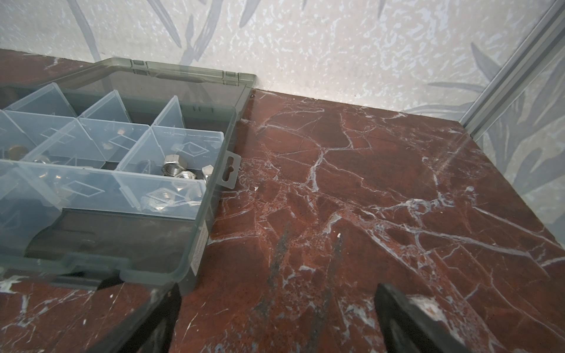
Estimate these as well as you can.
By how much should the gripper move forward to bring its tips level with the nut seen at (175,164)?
14.0 centimeters ahead.

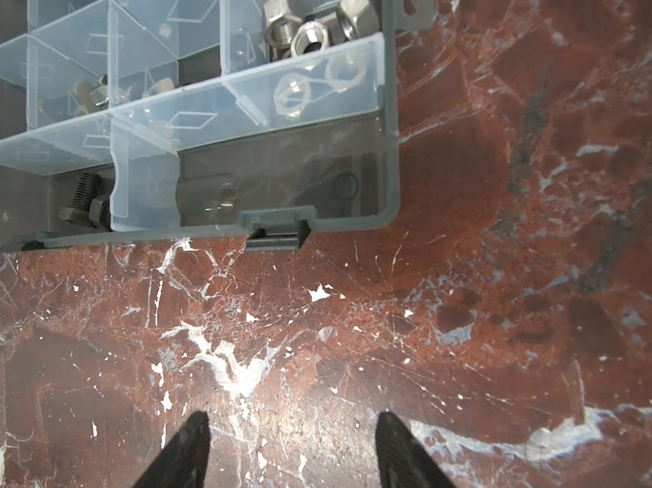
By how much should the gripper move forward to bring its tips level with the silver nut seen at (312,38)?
14.3 centimeters ahead.

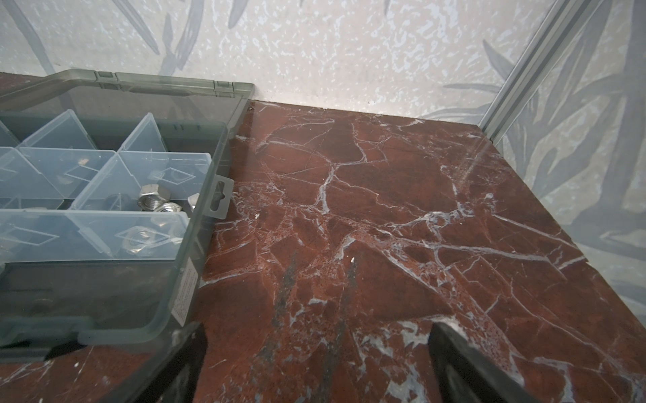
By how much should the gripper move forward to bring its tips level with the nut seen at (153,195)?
12.5 centimeters ahead.

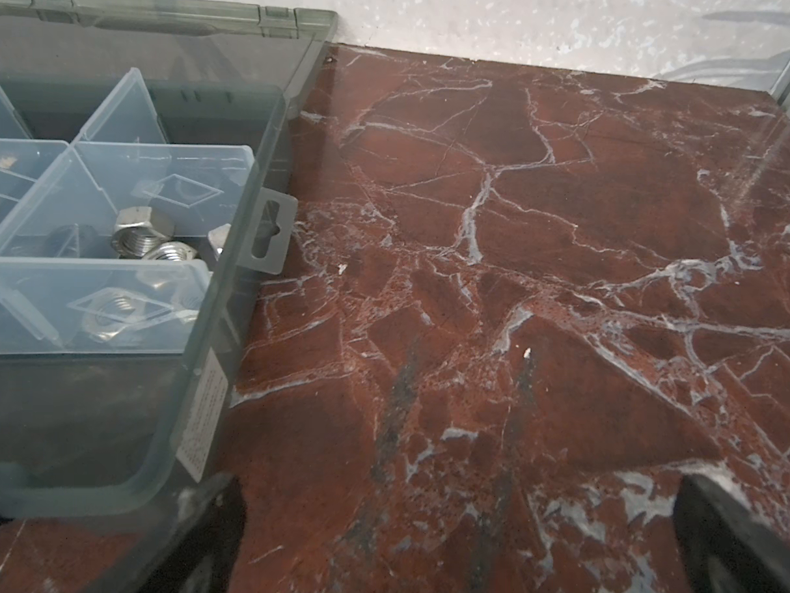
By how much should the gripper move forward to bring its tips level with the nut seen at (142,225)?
12.5 centimeters ahead.

